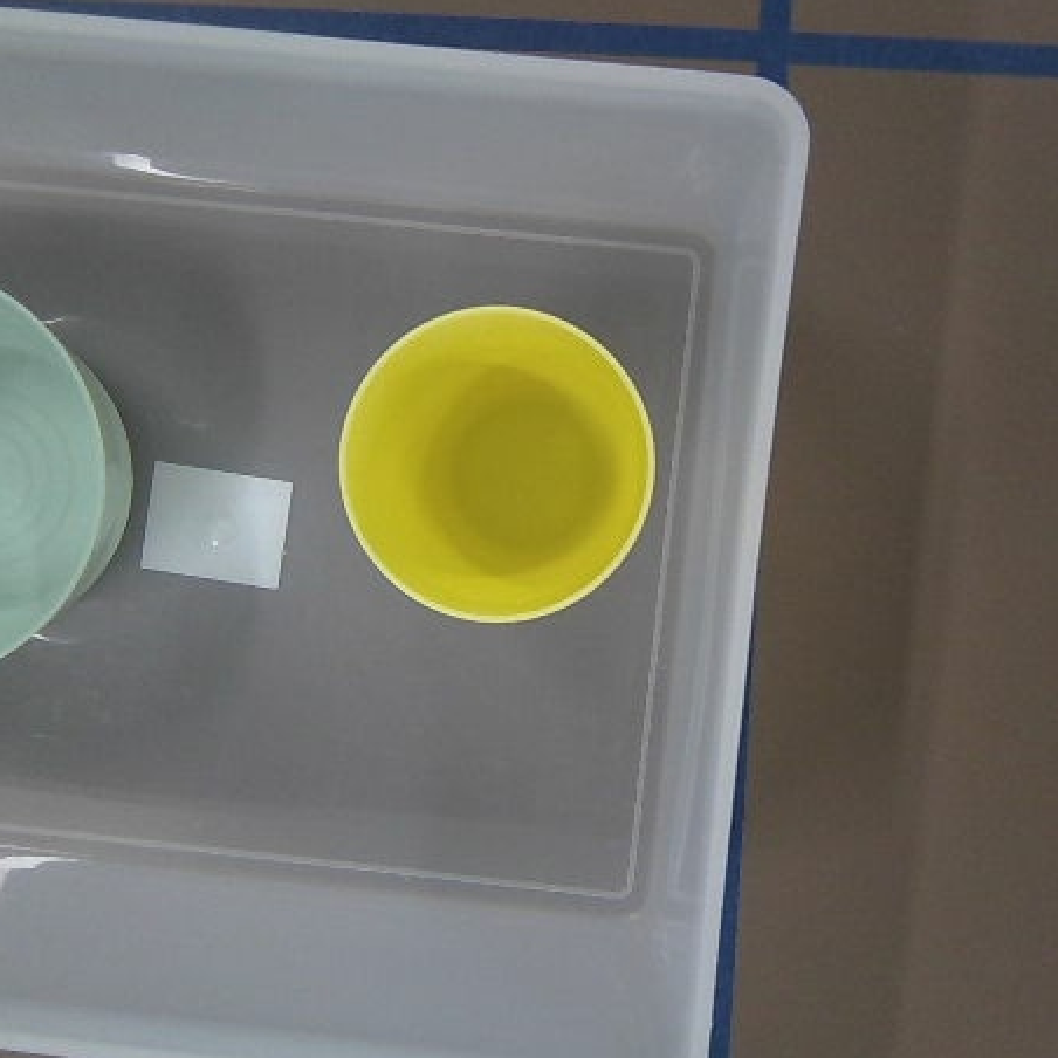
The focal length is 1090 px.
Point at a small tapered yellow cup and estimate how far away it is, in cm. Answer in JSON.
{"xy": [502, 462], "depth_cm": 34.2}
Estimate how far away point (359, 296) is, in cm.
34.6
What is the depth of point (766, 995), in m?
0.35
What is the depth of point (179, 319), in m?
0.35
